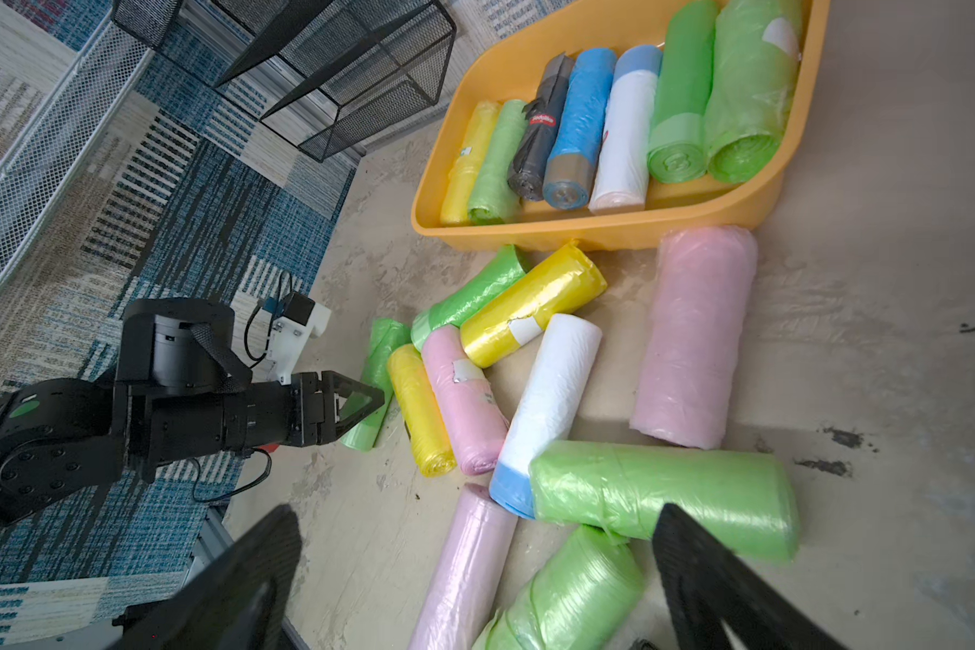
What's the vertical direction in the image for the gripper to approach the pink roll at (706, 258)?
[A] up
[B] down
A
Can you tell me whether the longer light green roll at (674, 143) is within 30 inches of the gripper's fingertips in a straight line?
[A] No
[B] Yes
B
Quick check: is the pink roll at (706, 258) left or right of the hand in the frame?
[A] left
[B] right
B
